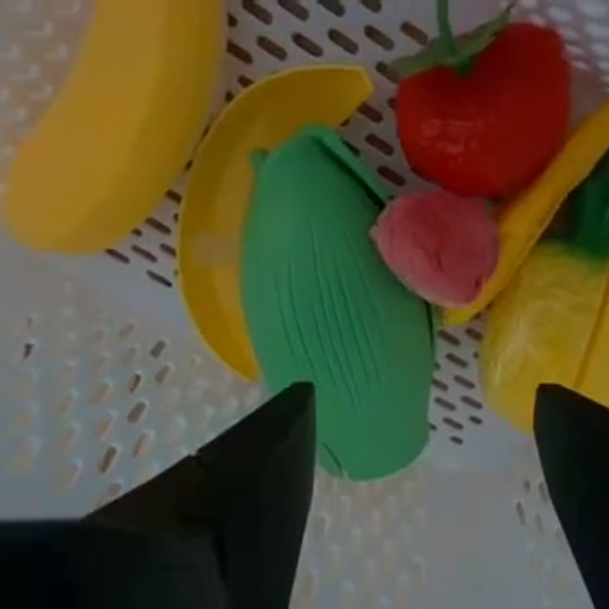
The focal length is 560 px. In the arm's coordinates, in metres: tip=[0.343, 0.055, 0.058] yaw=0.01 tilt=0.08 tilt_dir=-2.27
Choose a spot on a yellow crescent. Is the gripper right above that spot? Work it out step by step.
Yellow crescent: pixel (225, 191)
Going straight down, the gripper lands at: (424, 350)
Offset right in the picture ≈ -0.053 m
Offset up in the picture ≈ 0.033 m
Picture right, in the arm's axes = (cos(yaw), sin(yaw)) = (cos(0.01), sin(0.01)) = (1.000, 0.010)
Picture up, in the arm's axes = (-sin(yaw), cos(yaw)) = (-0.010, 1.000)
Move = offset right * picture right + offset up * picture up = -0.053 * (1.000, 0.010) + 0.033 * (-0.010, 1.000) = (-0.053, 0.032) m
Goal = tip + move = (0.343, 0.055) + (-0.053, 0.032) = (0.290, 0.087) m
Length of the move = sqrt((-0.053)^2 + 0.032^2) = 0.062 m
Lined up (within 0.02 m)? 0.062 >= 0.02, so no
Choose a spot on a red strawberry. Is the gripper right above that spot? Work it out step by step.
Red strawberry: pixel (485, 113)
Going straight down, the gripper lands at: (424, 350)
Offset right in the picture ≈ 0.012 m
Offset up in the picture ≈ 0.053 m
Picture right, in the arm's axes = (cos(yaw), sin(yaw)) = (cos(0.01), sin(0.01)) = (1.000, 0.010)
Picture up, in the arm's axes = (-sin(yaw), cos(yaw)) = (-0.010, 1.000)
Move = offset right * picture right + offset up * picture up = 0.012 * (1.000, 0.010) + 0.053 * (-0.010, 1.000) = (0.011, 0.053) m
Goal = tip + move = (0.343, 0.055) + (0.011, 0.053) = (0.354, 0.108) m
Length of the move = sqrt(0.011^2 + 0.053^2) = 0.054 m
Lined up (within 0.02 m)? 0.054 >= 0.02, so no
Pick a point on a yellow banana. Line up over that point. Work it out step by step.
Yellow banana: pixel (102, 120)
Going straight down, the gripper lands at: (424, 350)
Offset right in the picture ≈ -0.072 m
Offset up in the picture ≈ 0.052 m
Picture right, in the arm's axes = (cos(yaw), sin(yaw)) = (cos(0.01), sin(0.01)) = (1.000, 0.010)
Picture up, in the arm's axes = (-sin(yaw), cos(yaw)) = (-0.010, 1.000)
Move = offset right * picture right + offset up * picture up = -0.072 * (1.000, 0.010) + 0.052 * (-0.010, 1.000) = (-0.073, 0.051) m
Goal = tip + move = (0.343, 0.055) + (-0.073, 0.051) = (0.270, 0.106) m
Length of the move = sqrt((-0.073)^2 + 0.051^2) = 0.089 m
Lined up already (within 0.02 m)? 0.089 >= 0.02, so no
